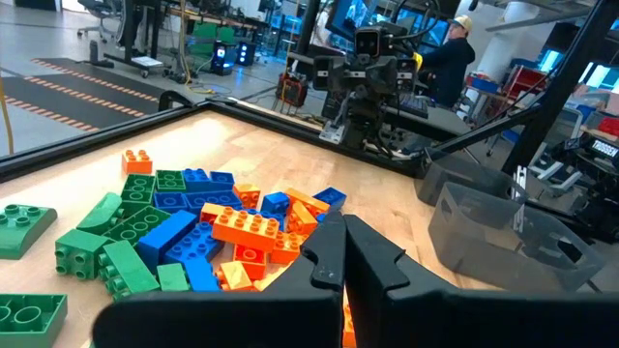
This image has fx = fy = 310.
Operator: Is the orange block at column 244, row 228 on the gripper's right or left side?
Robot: Left, no doubt.
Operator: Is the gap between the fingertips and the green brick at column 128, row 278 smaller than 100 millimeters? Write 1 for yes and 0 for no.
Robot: 0
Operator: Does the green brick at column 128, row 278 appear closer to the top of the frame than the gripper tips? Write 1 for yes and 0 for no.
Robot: 0.
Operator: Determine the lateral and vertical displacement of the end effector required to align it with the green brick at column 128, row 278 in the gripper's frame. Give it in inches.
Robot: To line the gripper up with the green brick at column 128, row 278 in its own frame, it should move 5.9 inches left and 3.8 inches down.
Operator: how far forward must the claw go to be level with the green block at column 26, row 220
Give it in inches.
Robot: Approx. 5.7 inches.
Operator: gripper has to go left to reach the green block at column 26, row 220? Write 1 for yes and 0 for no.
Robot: 1
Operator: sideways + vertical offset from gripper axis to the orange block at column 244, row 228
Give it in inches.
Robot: It's 3.1 inches left and 3.9 inches down.
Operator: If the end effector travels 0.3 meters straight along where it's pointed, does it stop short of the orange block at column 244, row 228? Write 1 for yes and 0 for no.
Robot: 0
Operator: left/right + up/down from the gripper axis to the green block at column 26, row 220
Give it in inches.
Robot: It's 10.3 inches left and 2.9 inches down in the gripper's frame.
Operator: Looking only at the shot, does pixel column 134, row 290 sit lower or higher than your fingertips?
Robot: Pixel column 134, row 290 is lower in the shot.
